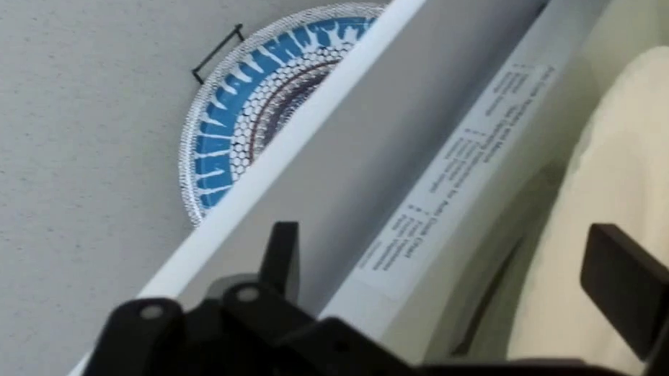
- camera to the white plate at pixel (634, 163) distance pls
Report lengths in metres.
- 0.253 metres
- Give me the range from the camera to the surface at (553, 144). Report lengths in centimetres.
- 22.6 centimetres
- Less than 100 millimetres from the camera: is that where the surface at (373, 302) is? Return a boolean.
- False
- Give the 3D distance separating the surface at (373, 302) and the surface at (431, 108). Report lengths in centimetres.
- 9.4 centimetres
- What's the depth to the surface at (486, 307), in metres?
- 0.226 metres
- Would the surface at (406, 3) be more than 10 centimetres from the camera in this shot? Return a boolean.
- True
